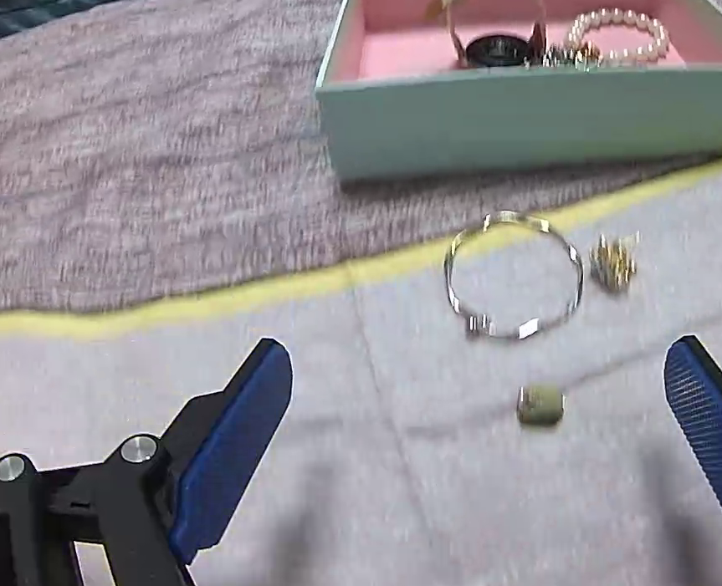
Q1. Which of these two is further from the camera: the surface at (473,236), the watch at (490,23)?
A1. The watch at (490,23)

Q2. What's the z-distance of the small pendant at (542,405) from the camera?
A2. 5.6 in

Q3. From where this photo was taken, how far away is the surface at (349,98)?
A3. 7.2 in

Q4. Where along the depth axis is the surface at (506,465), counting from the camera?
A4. 5.4 in

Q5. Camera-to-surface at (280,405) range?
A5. 4.6 in

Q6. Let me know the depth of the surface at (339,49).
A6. 8.4 in

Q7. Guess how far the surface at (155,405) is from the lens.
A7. 6.6 in

